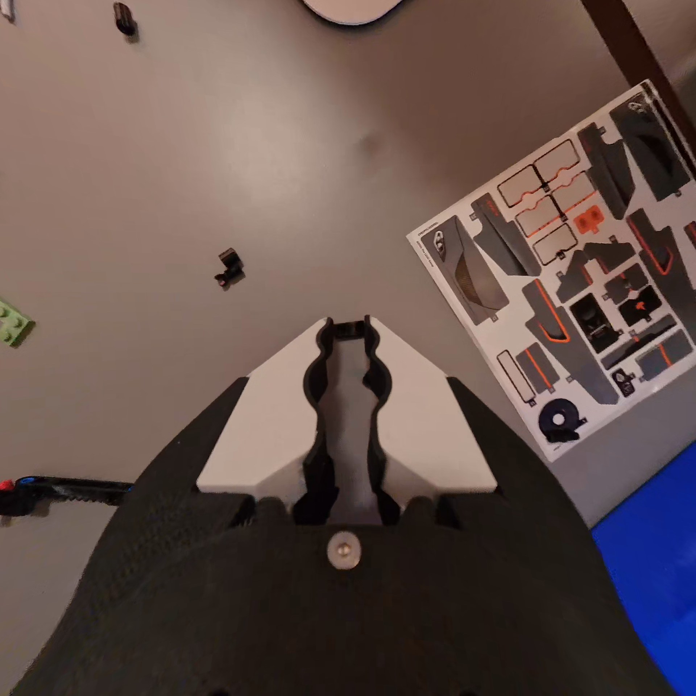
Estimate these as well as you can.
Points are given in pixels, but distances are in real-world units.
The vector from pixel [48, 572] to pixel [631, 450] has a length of thirty-two centimetres.
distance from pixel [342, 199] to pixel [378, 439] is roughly thirteen centimetres
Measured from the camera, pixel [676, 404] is seventeen centimetres away.
